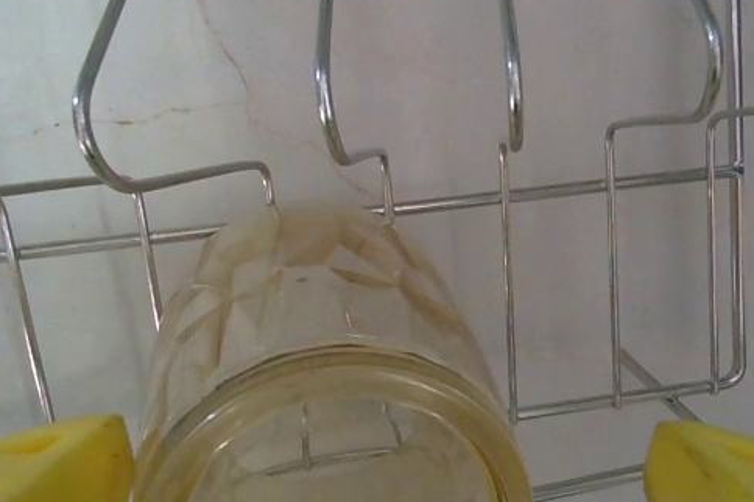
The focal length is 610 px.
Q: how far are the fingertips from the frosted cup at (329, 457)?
14mm.
